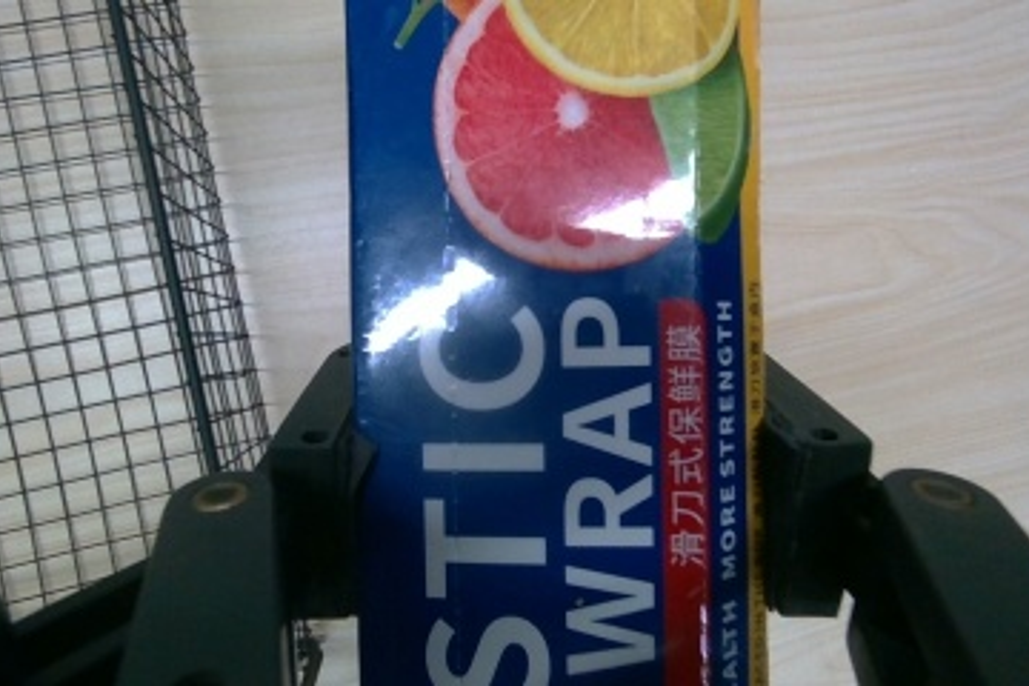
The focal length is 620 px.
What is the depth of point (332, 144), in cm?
24.1
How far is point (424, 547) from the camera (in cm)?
6.5
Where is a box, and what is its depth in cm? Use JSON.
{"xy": [555, 287], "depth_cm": 6.5}
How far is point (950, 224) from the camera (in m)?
0.277
